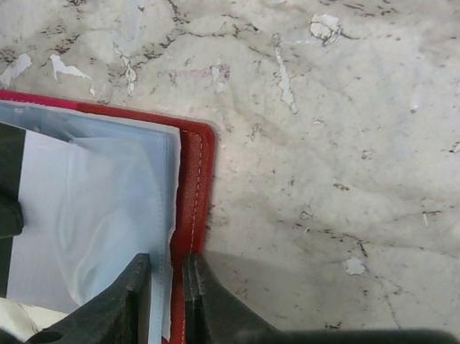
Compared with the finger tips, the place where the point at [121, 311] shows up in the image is lower.
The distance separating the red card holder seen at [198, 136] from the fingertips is 4.8 centimetres.
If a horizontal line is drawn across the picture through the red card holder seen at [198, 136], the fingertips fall below it.
